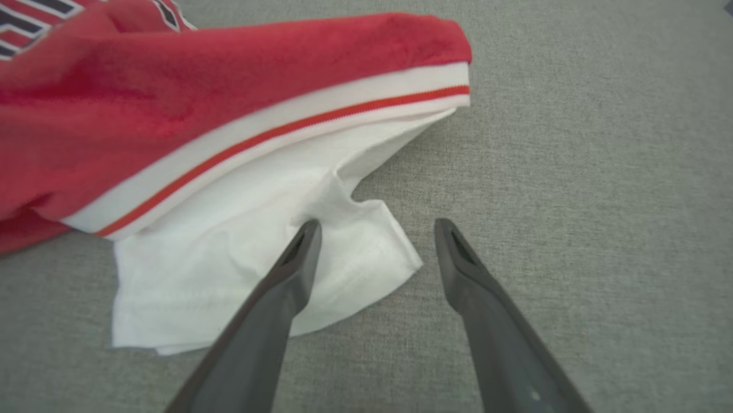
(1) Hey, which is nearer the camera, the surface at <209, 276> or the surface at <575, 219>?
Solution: The surface at <209, 276>, by the look of it.
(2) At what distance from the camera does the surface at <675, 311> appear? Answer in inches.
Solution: 4.2 inches from the camera.
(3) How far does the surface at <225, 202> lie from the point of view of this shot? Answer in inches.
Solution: It's 4.5 inches away.
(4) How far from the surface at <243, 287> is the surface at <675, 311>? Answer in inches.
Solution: ~6.6 inches
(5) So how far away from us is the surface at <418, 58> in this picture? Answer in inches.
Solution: The depth is 4.0 inches.
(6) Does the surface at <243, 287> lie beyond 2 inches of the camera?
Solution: Yes.
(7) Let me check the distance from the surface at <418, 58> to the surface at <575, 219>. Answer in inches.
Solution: Somewhere around 3.8 inches.
